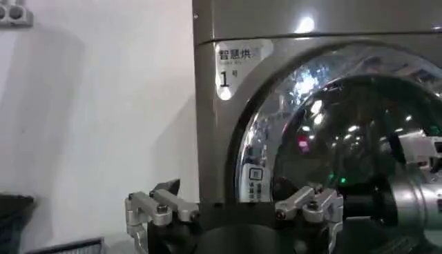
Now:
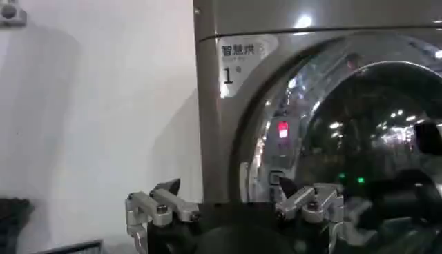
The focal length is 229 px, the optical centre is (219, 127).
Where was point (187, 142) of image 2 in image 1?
[187, 142]
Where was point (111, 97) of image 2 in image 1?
[113, 97]
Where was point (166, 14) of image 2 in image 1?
[168, 16]
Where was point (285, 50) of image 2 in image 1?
[281, 55]
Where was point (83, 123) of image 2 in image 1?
[85, 122]
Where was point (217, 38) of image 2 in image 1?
[214, 43]
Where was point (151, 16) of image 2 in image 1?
[154, 18]
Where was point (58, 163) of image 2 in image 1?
[61, 161]
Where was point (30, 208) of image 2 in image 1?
[33, 206]
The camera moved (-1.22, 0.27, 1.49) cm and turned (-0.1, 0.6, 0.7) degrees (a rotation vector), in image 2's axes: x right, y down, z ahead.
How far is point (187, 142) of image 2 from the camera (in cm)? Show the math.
Same point in image 1: (187, 142)
Lens distortion: small
With the camera's turn undone = (187, 142) rotated by (0.1, -0.6, -0.7) degrees = (185, 142)
Parallax in x = 185 - 187 = -2 px, too small to triangulate
Depth by eye: about 115.7 cm
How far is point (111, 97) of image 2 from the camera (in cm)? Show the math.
Same point in image 1: (113, 97)
Lens distortion: small
With the camera's turn undone = (113, 97) rotated by (0.1, -0.6, -0.7) degrees = (110, 98)
Parallax in x = 110 - 111 = -1 px, too small to triangulate
Depth by eye: about 117.3 cm
